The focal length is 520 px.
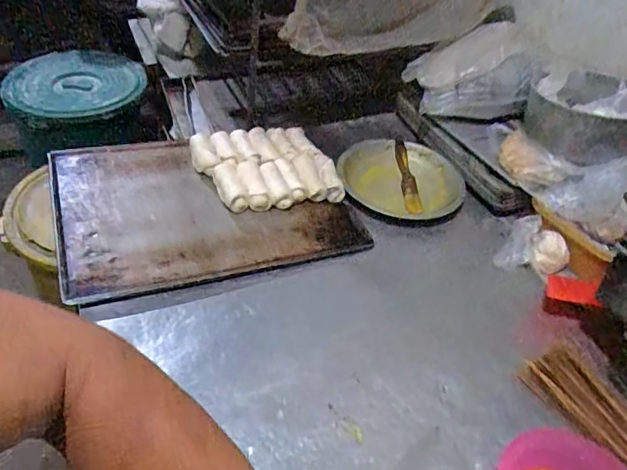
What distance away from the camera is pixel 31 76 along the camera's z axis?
1654 mm

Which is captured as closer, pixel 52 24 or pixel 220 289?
pixel 220 289

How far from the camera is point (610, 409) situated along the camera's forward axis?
602 mm

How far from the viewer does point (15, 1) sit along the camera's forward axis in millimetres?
1690

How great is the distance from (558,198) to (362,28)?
1.387 ft

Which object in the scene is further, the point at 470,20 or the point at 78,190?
the point at 470,20

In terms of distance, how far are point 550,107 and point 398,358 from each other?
463mm

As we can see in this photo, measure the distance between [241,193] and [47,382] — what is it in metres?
0.547

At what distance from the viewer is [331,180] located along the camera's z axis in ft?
2.858

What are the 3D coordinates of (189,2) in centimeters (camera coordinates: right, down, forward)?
(-27.2, -50.9, 111.3)

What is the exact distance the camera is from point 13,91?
5.318 feet

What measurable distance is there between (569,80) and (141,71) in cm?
122.6

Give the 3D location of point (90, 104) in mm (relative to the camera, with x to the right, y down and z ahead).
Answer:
(-729, -426, 1642)

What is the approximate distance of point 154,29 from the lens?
1324 millimetres

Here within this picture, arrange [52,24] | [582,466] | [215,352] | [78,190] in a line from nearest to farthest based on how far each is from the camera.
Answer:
1. [582,466]
2. [215,352]
3. [78,190]
4. [52,24]

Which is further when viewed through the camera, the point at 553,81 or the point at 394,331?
the point at 553,81

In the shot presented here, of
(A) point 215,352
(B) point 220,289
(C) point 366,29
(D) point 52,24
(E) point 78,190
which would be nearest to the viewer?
(A) point 215,352

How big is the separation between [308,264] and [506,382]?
12.21 inches

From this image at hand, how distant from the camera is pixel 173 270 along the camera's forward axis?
0.721 metres

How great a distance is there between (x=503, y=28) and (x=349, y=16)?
0.309 meters

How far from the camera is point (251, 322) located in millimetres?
700

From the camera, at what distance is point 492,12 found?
99.7 centimetres

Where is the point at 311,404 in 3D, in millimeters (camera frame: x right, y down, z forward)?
(-3, 206, 628)
